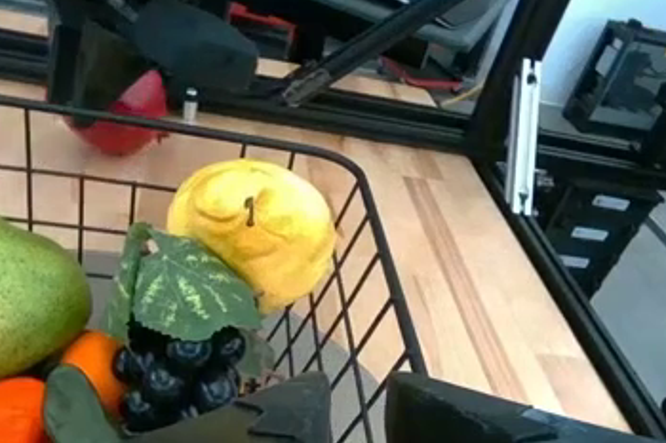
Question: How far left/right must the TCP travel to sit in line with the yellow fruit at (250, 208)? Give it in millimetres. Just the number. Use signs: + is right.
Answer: -33

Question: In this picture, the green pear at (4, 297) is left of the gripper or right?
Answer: left

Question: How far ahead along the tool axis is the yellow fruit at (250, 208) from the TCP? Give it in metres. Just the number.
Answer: 0.16

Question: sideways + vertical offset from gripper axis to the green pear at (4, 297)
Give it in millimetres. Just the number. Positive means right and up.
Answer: (-132, -30)

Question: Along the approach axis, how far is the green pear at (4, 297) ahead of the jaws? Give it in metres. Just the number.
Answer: 0.14

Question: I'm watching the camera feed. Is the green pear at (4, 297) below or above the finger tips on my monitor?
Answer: above

